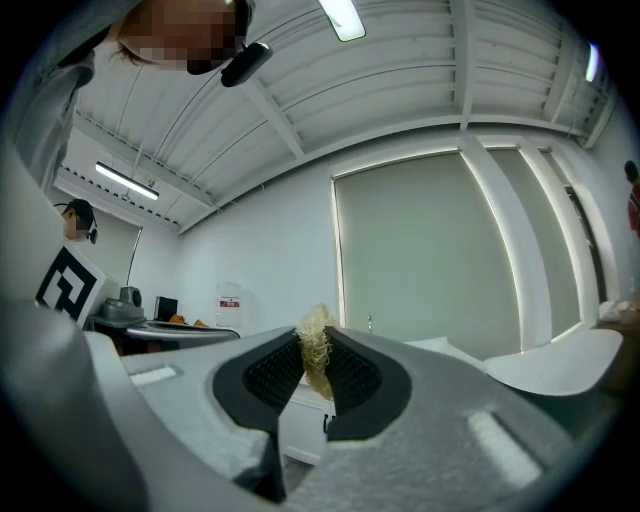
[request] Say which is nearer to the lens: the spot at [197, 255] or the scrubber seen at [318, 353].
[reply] The closer one is the scrubber seen at [318, 353].
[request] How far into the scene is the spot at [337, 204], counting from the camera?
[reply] About 1.62 m from the camera.
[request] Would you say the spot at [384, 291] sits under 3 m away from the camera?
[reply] Yes
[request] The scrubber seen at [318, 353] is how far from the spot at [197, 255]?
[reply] They're about 3.31 m apart.
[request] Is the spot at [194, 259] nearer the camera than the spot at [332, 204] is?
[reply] No
